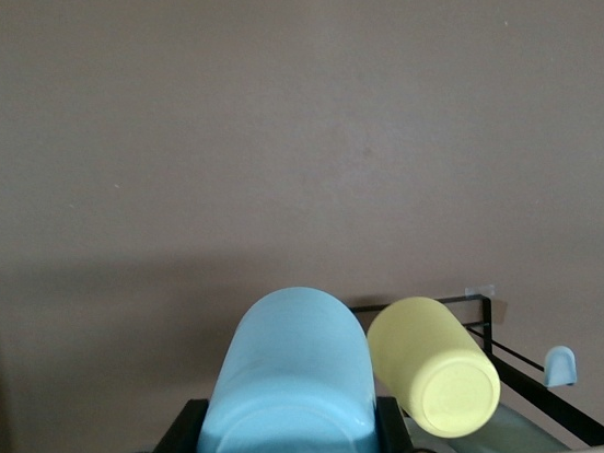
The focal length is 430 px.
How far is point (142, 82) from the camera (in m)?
0.352
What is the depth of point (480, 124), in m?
0.404
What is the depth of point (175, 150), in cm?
36.2
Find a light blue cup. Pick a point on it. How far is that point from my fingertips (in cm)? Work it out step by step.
Where the fingertips would meet: pixel (293, 416), depth ≈ 16.4 cm
Light blue cup: pixel (288, 442), depth ≈ 12.2 cm
Ahead = object depth - fingertip depth = 12.2 - 16.4 = -4.2 cm
Right of the fingertips ≈ 0.1 cm
Down from the fingertips ≈ -0.9 cm
Straight-line distance = sqrt(ahead^2 + right^2 + down^2) = sqrt((-4.2)^2 + 0.1^2 + (-0.9)^2) = 4.3 cm
